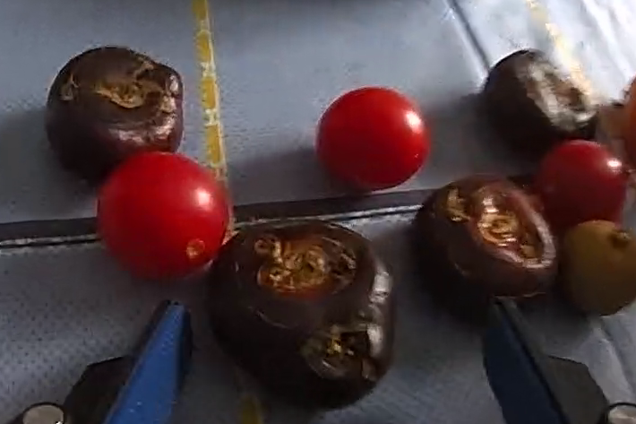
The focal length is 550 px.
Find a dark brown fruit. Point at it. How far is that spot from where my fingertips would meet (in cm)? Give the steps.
Where the fingertips would meet: pixel (336, 317), depth ≈ 13.1 cm
Dark brown fruit: pixel (302, 300), depth ≈ 11.4 cm
Ahead = object depth - fingertip depth = 11.4 - 13.1 = -1.7 cm
Right of the fingertips ≈ -0.7 cm
Down from the fingertips ≈ -0.8 cm
Distance = √(ahead² + right² + down²) = √((-1.7)² + (-0.7)² + (-0.8)²) = 2.0 cm
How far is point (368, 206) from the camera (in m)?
0.160
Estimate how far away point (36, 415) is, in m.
0.069
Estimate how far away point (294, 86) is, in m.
0.182
